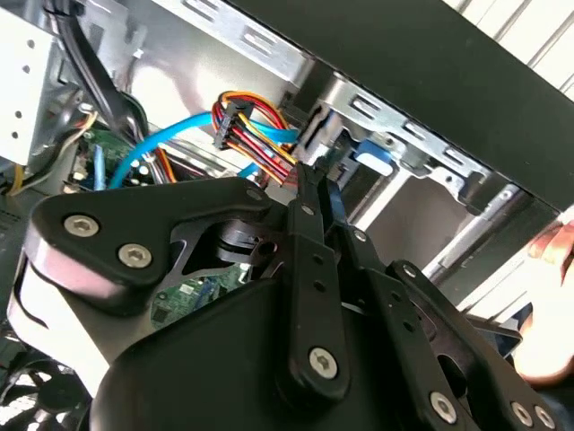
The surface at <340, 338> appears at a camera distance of 72 mm.
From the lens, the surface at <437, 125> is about 138 mm away.
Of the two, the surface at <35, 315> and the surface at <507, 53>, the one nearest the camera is the surface at <35, 315>.
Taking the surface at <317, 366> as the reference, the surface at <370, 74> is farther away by 65 mm.
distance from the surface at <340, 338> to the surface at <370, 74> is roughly 96 mm
